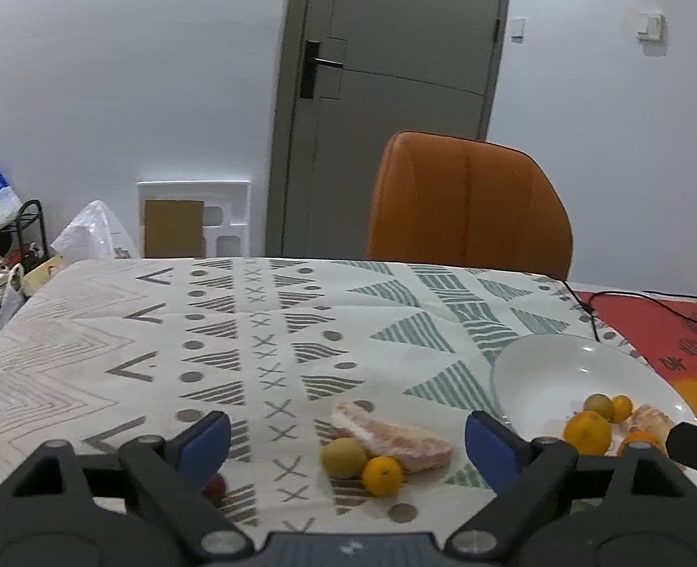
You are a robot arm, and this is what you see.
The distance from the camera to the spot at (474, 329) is 43.1 cm.
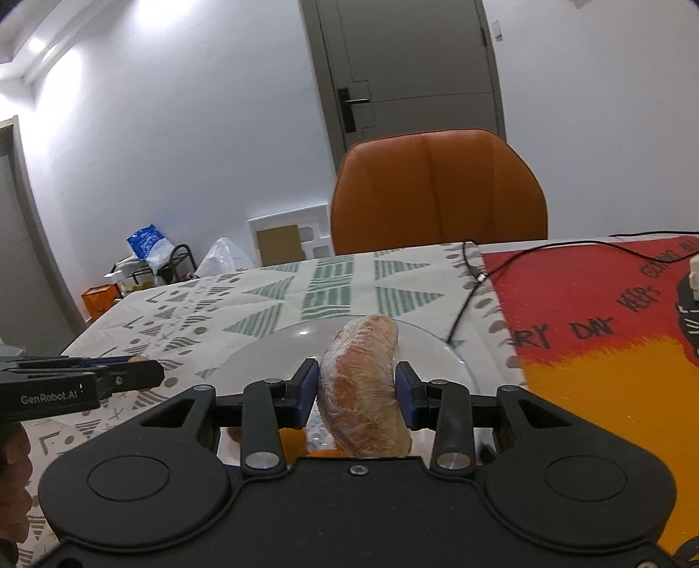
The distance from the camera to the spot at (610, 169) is 67.3 cm.
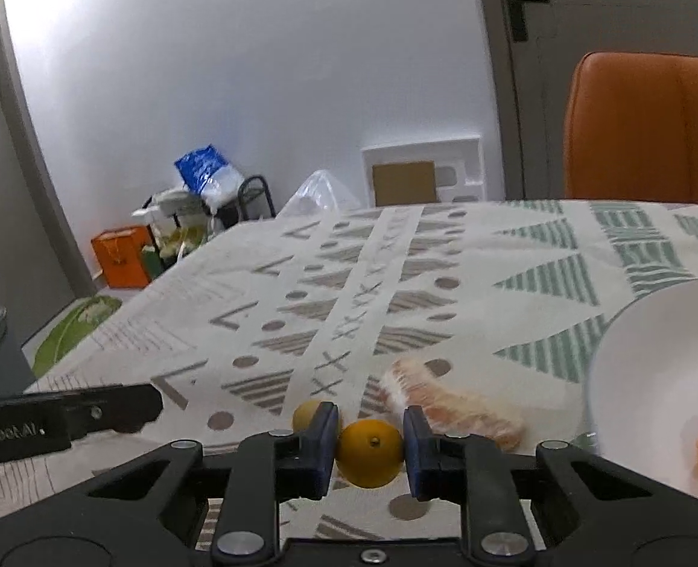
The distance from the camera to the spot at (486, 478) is 7.5 cm.
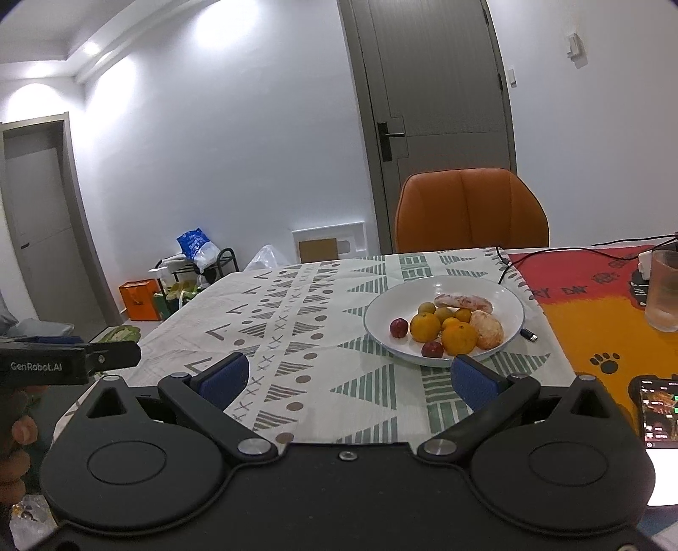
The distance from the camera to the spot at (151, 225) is 215.6 cm.
